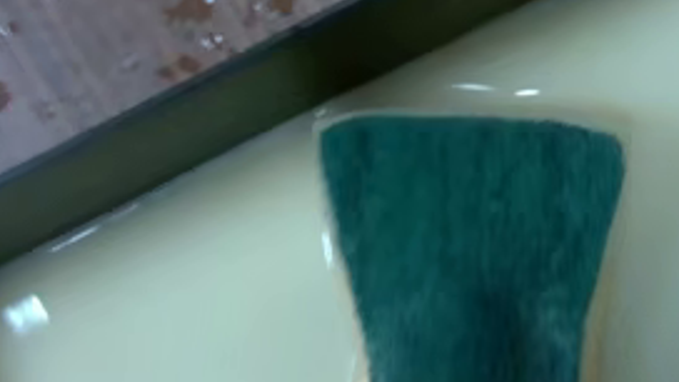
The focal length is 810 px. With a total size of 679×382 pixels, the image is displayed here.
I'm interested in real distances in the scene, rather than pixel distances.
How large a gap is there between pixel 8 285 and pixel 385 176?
86 millimetres

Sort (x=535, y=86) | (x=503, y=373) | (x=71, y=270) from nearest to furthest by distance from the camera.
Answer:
(x=503, y=373), (x=535, y=86), (x=71, y=270)

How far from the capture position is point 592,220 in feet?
0.431

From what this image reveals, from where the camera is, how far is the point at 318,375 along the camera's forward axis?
0.163 meters

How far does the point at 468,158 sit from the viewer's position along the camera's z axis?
0.132m

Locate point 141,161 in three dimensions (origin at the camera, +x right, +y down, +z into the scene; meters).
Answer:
(-0.033, -0.005, 0.146)

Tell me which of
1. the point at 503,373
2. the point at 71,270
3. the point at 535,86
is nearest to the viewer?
the point at 503,373

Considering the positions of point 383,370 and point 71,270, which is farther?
point 71,270

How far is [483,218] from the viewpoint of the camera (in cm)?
13.1

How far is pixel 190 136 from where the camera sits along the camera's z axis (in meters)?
0.145

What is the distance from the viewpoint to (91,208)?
0.162 meters

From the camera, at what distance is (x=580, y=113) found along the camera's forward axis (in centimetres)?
14.9

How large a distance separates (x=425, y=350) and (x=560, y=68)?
0.059 metres

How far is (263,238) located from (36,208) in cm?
4.0

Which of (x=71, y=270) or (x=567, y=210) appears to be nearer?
(x=567, y=210)

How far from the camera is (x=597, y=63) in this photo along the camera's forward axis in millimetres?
148

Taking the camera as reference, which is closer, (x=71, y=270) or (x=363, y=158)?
(x=363, y=158)

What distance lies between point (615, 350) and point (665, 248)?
0.073 feet

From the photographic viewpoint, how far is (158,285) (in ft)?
0.552

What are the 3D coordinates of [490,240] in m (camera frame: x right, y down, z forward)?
(0.025, 0.008, 0.131)

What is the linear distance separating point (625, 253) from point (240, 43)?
0.085 meters

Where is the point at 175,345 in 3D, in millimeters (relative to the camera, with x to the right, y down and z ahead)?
(-32, 31, 168)

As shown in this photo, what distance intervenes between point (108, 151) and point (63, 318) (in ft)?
0.172
